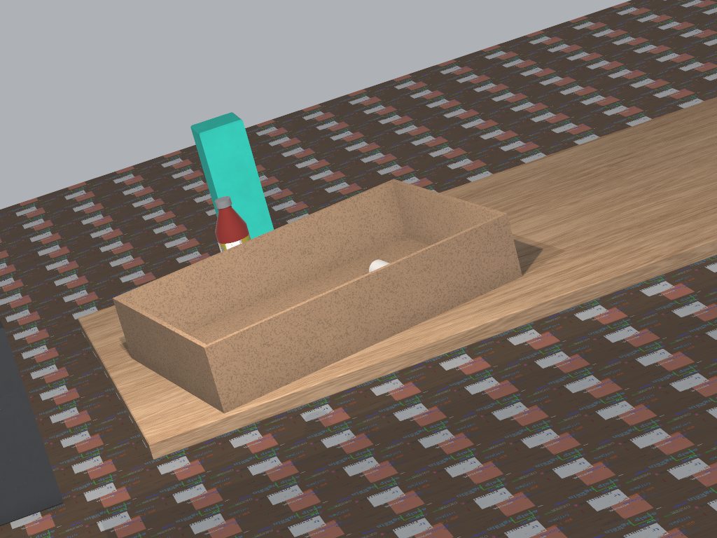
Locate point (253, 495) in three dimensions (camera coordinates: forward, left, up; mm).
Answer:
(4917, 260, -559)

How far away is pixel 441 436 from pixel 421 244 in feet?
4.203

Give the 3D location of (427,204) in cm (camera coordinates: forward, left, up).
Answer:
(368.9, -12.8, 11.9)

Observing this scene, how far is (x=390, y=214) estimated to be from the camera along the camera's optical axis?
379.4cm

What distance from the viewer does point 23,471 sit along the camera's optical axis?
16.732 ft

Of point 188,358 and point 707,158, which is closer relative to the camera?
point 188,358

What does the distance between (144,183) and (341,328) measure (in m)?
4.511

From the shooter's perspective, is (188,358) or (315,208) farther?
(315,208)

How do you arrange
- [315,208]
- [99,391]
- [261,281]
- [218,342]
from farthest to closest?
1. [315,208]
2. [99,391]
3. [261,281]
4. [218,342]

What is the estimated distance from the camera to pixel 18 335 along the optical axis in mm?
6461

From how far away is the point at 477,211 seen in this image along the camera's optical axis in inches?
138.80

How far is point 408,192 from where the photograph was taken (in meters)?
3.739

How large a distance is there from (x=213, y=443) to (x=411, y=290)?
1987 mm

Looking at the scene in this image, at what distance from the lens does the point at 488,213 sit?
11.455 ft

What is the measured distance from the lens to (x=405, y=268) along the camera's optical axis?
3.372 metres

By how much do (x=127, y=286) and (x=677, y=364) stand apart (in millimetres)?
2277

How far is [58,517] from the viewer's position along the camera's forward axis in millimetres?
5086

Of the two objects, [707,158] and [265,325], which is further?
[707,158]

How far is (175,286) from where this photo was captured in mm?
3607

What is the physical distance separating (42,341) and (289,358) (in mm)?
3185

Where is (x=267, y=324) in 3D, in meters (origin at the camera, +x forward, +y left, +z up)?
(3.265, 0.150, -0.091)

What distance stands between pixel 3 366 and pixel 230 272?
152.6 centimetres

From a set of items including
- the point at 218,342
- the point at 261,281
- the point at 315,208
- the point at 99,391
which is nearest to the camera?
the point at 218,342
